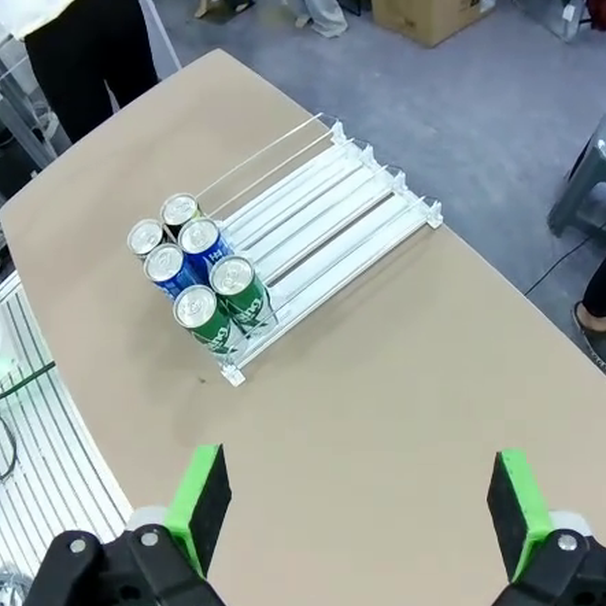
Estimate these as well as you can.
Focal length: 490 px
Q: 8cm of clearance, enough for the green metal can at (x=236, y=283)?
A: yep
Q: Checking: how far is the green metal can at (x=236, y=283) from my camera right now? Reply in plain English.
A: 54.5cm.
